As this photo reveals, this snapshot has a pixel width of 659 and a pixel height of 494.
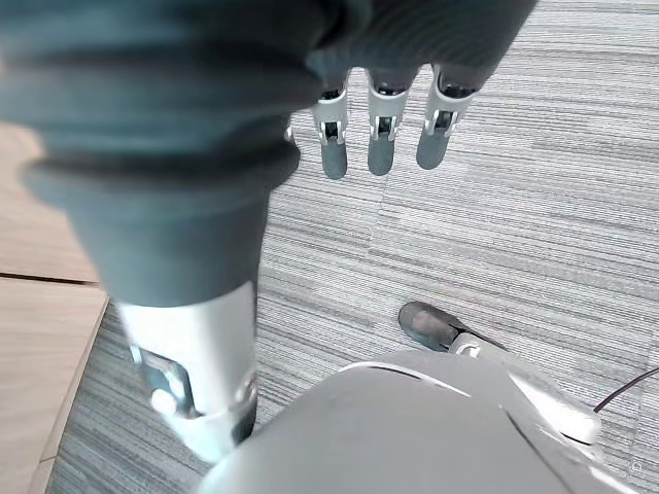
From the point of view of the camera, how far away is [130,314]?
0.064 meters

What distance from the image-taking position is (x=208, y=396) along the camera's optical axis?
71mm

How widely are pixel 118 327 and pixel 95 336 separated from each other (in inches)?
3.55

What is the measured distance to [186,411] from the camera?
71 mm

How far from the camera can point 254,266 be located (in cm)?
7.0

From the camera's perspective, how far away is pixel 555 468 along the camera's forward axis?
89 mm

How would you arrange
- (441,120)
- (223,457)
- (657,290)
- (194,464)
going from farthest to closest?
(194,464) > (657,290) > (441,120) > (223,457)

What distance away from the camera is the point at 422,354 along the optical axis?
4.32 inches

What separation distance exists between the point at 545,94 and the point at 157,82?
0.678m

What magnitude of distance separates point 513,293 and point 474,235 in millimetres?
107

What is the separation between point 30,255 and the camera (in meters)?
0.557

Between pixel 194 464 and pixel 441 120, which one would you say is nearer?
pixel 441 120

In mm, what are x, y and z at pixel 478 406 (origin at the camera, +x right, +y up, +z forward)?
(54, -47, 107)

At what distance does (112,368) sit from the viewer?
2.307 feet

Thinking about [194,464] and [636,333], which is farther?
[194,464]

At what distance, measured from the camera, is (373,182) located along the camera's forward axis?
56.9cm

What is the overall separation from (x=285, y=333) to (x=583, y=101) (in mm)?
623

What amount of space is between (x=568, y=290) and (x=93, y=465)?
0.980m

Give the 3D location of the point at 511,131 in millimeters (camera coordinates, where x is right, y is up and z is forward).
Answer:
(322, 216, 532)

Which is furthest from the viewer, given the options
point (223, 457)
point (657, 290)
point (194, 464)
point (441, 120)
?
point (194, 464)

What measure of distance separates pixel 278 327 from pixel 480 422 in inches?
20.28

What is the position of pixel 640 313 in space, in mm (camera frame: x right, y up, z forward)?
(468, -71, 461)

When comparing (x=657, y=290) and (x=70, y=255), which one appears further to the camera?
(x=70, y=255)
